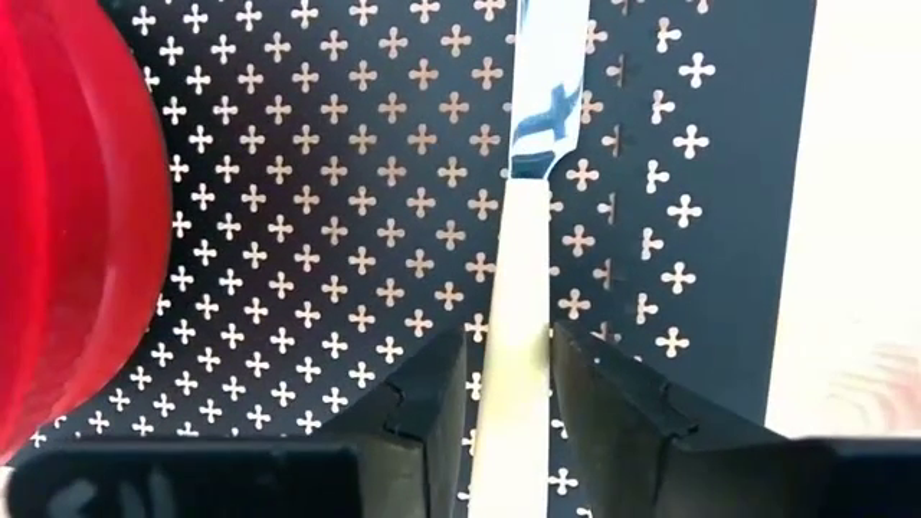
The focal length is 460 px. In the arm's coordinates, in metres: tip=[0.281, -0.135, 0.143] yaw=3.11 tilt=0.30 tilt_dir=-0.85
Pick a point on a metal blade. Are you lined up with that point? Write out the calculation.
Metal blade: at (551, 29)
Where the gripper would land: (508, 336)
Offset right in the image: about 0.008 m
Offset up in the image: about 0.074 m
Image right, in the arm's axes = (cos(yaw), sin(yaw)) = (cos(3.11), sin(3.11)) = (-1.000, 0.032)
Image up, in the arm's axes = (-sin(yaw), cos(yaw)) = (-0.032, -1.000)
Move = offset right * image right + offset up * image up = 0.008 * (-1.000, 0.032) + 0.074 * (-0.032, -1.000) = (-0.010, -0.074) m
Goal = tip + move = (0.281, -0.135) + (-0.010, -0.074) = (0.271, -0.209) m
Length of the move = sqrt((-0.010)^2 + (-0.074)^2) = 0.075 m
Lined up (within 0.02 m)? 0.075 >= 0.02, so no
